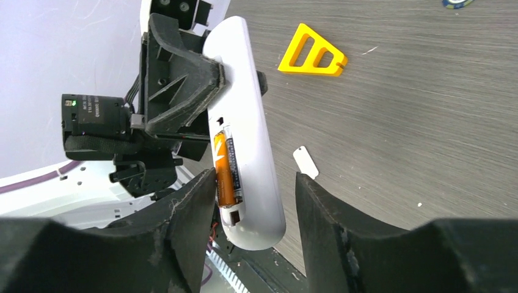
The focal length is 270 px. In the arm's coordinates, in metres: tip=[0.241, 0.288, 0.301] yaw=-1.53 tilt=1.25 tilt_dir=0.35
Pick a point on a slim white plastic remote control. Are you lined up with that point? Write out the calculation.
Slim white plastic remote control: pixel (250, 140)
Spot straight below the gripper: (255, 177)
Error right in the image ≈ 0.008 m
Error up in the image ≈ 0.018 m
Image right, in the arm's axes = (cos(yaw), sin(yaw)) = (cos(-1.53), sin(-1.53)) = (0.041, -0.999)
Image up, in the arm's axes = (-sin(yaw), cos(yaw)) = (0.999, 0.041)
Move = error right * image right + error up * image up = 0.008 * (0.041, -0.999) + 0.018 * (0.999, 0.041) = (0.018, -0.007) m
Goal = tip + move = (0.241, 0.288) + (0.018, -0.007) = (0.259, 0.281) m
Length of the move = sqrt(0.018^2 + (-0.007)^2) = 0.019 m
Lined up (within 0.02 m)? 0.019 < 0.02, so yes
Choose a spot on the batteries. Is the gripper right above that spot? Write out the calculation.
Batteries: pixel (225, 171)
Spot straight below the gripper: (255, 177)
Error right in the image ≈ -0.010 m
Error up in the image ≈ 0.002 m
Image right, in the arm's axes = (cos(yaw), sin(yaw)) = (cos(-1.53), sin(-1.53)) = (0.041, -0.999)
Image up, in the arm's axes = (-sin(yaw), cos(yaw)) = (0.999, 0.041)
Move = error right * image right + error up * image up = -0.010 * (0.041, -0.999) + 0.002 * (0.999, 0.041) = (0.002, 0.010) m
Goal = tip + move = (0.241, 0.288) + (0.002, 0.010) = (0.243, 0.298) m
Length of the move = sqrt(0.002^2 + 0.010^2) = 0.010 m
Lined up (within 0.02 m)? 0.010 < 0.02, so yes
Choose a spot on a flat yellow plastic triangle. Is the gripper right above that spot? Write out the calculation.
Flat yellow plastic triangle: pixel (302, 32)
Spot straight below the gripper: (255, 177)
Error right in the image ≈ -0.124 m (measured in the arm's xy plane; from this camera angle, the point appears right of the landing spot)
Error up in the image ≈ 0.306 m
Image right, in the arm's axes = (cos(yaw), sin(yaw)) = (cos(-1.53), sin(-1.53)) = (0.041, -0.999)
Image up, in the arm's axes = (-sin(yaw), cos(yaw)) = (0.999, 0.041)
Move = error right * image right + error up * image up = -0.124 * (0.041, -0.999) + 0.306 * (0.999, 0.041) = (0.301, 0.136) m
Goal = tip + move = (0.241, 0.288) + (0.301, 0.136) = (0.542, 0.424) m
Length of the move = sqrt(0.301^2 + 0.136^2) = 0.330 m
Lined up (within 0.02 m)? 0.330 >= 0.02, so no
